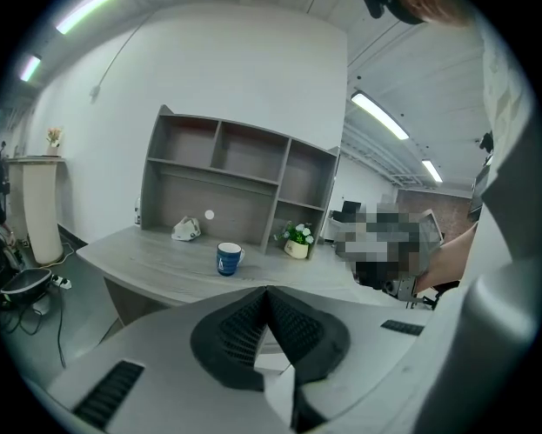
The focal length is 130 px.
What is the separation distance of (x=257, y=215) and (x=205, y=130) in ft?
1.741

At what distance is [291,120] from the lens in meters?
0.630

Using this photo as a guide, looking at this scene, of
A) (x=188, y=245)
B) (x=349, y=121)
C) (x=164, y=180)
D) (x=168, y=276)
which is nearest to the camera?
(x=168, y=276)

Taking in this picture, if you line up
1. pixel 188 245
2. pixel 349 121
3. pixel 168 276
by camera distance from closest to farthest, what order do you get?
1. pixel 168 276
2. pixel 188 245
3. pixel 349 121

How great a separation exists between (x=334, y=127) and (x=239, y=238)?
889mm

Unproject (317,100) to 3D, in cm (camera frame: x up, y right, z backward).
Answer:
(71.9, 29.1, -62.8)

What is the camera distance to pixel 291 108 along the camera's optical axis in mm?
613

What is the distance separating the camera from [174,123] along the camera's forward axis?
0.485 metres

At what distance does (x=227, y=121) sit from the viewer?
462 millimetres

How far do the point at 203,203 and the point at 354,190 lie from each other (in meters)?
4.224

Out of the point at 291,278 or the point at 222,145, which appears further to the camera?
the point at 222,145

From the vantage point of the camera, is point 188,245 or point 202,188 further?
point 202,188

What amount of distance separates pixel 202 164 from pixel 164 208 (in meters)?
0.316

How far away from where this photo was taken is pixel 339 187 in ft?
11.461

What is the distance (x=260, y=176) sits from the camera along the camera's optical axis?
2.176ft

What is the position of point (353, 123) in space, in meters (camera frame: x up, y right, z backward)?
(2.124, 1.868, -2.310)

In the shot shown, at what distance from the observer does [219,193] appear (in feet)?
2.110

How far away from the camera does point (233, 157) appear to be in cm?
62.0

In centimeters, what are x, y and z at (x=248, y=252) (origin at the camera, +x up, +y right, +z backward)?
(-16.8, -10.6, -59.7)

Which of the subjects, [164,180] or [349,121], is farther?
[349,121]

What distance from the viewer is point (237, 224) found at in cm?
69.4

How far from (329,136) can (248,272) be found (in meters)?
0.852

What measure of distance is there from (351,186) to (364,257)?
421.1 cm
